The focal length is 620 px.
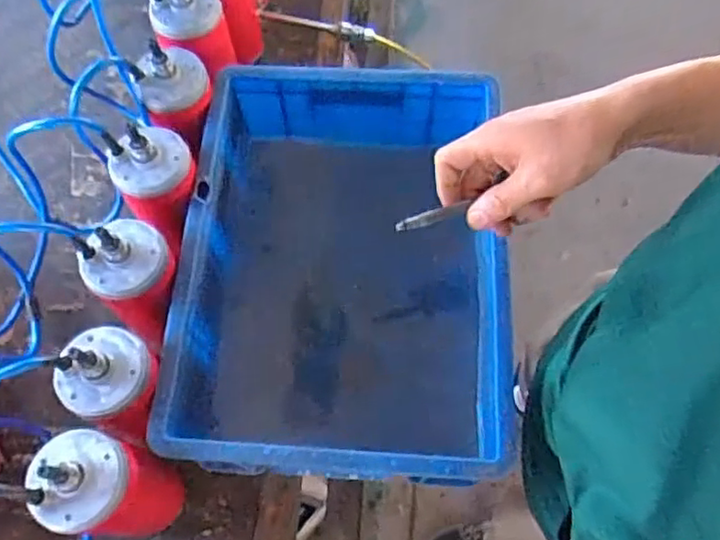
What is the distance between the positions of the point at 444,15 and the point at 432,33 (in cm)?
8.7

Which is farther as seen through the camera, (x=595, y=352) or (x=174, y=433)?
(x=174, y=433)

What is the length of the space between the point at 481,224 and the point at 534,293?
1040mm

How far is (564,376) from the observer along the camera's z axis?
1.548ft

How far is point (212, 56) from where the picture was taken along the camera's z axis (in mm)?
779

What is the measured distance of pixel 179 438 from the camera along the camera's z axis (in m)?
0.52

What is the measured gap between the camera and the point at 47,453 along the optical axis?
0.48 metres

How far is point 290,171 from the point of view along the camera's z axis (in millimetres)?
738

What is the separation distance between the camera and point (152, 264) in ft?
1.78

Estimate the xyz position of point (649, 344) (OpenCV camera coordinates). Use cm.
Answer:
(16.7, 4.3, 36.2)

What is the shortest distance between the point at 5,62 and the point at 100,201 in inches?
11.09

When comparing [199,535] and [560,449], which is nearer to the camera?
[560,449]

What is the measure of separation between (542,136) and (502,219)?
0.07m

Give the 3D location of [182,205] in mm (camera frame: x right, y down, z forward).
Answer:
(-173, -63, 606)

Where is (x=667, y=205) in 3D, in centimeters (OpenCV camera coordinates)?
(69.2, -14.6, 141.4)

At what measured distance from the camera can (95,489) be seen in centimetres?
46.4

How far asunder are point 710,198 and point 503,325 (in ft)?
0.72

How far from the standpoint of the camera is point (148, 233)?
0.55m

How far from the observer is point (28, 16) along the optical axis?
2.803 feet

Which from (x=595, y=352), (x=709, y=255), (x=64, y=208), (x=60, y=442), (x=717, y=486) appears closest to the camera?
(x=717, y=486)

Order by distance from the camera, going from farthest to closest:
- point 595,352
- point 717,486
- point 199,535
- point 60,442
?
1. point 199,535
2. point 60,442
3. point 595,352
4. point 717,486

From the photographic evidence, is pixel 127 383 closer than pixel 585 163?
No

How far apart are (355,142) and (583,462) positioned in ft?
1.45
